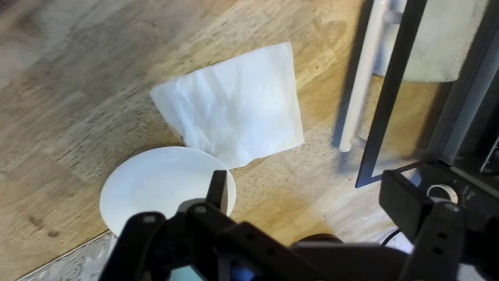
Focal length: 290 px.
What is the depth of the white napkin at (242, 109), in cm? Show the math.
Real span: about 15.5 cm
Edges: (177, 132), (296, 91)
Span in pixels = sqrt((296 - 177)^2 + (132 - 91)^2) = 126 px
Depth = focal length * real span / span in pixels = 290 * 15.5 / 126 = 35.7 cm
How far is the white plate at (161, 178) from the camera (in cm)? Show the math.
Real span: about 15.8 cm
Edges: (99, 206), (219, 161)
Span in pixels = sqrt((219 - 99)^2 + (206 - 161)^2) = 128 px
Depth = focal length * real span / span in pixels = 290 * 15.8 / 128 = 35.8 cm
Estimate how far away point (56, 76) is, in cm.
28.2
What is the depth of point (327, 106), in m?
0.390
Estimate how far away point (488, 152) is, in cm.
40.6
